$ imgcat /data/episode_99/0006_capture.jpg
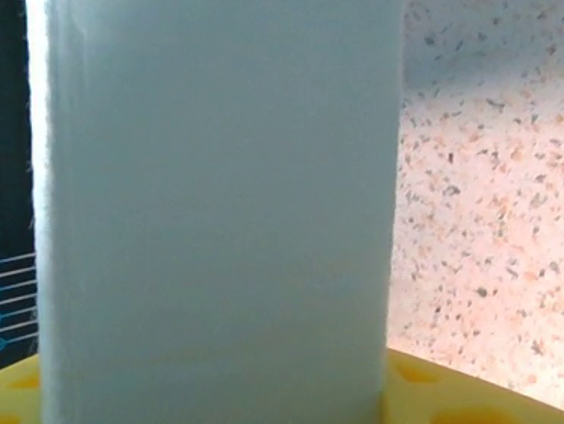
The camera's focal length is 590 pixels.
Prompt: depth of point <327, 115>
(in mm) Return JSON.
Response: {"estimate_mm": 64}

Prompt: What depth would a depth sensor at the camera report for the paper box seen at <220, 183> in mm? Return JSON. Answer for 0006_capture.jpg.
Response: {"estimate_mm": 62}

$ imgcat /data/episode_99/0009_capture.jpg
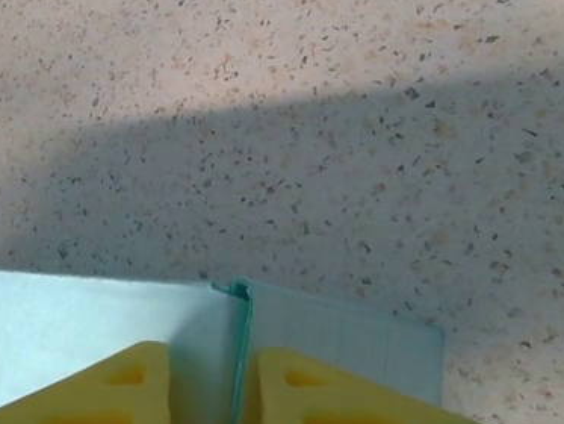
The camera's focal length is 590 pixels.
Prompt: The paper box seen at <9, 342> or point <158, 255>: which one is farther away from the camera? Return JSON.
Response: {"estimate": "point <158, 255>"}

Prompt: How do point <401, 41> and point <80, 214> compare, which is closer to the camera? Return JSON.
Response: {"estimate": "point <401, 41>"}

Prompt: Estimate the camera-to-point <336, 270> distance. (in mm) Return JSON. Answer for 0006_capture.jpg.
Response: {"estimate_mm": 69}

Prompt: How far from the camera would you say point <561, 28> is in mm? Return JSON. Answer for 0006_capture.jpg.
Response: {"estimate_mm": 177}

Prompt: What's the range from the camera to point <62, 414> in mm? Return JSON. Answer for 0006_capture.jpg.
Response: {"estimate_mm": 62}

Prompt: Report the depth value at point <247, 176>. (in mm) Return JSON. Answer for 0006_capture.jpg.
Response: {"estimate_mm": 63}

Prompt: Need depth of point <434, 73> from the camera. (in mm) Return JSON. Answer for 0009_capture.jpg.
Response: {"estimate_mm": 193}

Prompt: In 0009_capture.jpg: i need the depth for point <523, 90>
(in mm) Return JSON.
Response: {"estimate_mm": 179}

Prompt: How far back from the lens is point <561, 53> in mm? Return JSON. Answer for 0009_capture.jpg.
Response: {"estimate_mm": 175}

